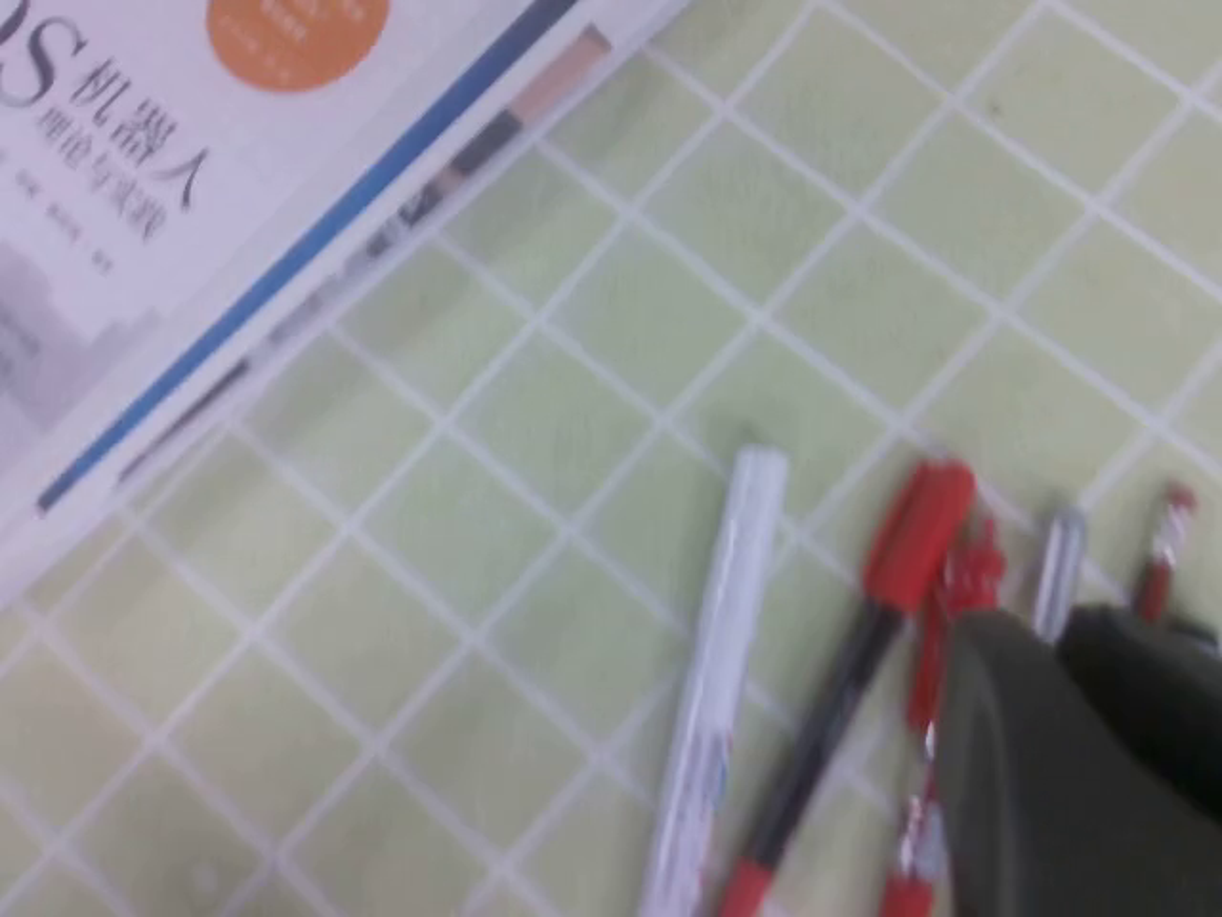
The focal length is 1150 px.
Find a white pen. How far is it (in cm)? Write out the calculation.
Location: (697, 765)
Edge pixels: (688, 678), (739, 689)
Size in the image = √((739 - 688)² + (689 - 678)²) = 52 px
True size ≈ 1.3 cm
Depth = focal length · true size / size in the image = 1150 · 1.3 / 52 = 28.8 cm
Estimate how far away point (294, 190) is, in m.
0.300
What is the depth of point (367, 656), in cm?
31.5
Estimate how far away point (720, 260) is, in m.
0.317
